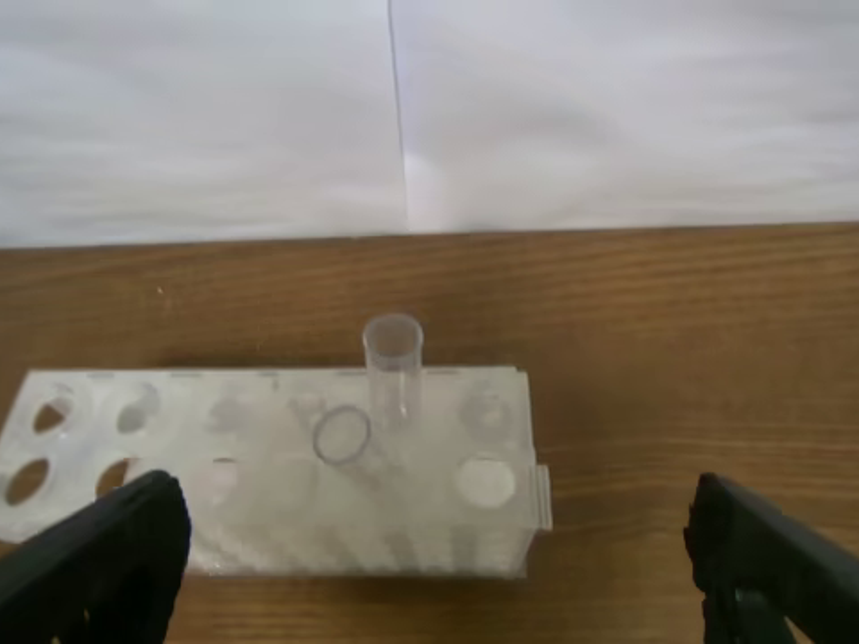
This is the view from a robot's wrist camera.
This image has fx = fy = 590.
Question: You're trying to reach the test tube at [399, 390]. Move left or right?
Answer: Left.

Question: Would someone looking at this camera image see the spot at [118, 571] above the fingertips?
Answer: No.

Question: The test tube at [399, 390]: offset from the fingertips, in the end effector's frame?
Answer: 13 mm left, 34 mm down, 84 mm forward.

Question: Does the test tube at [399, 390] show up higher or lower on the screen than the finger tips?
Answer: Higher.

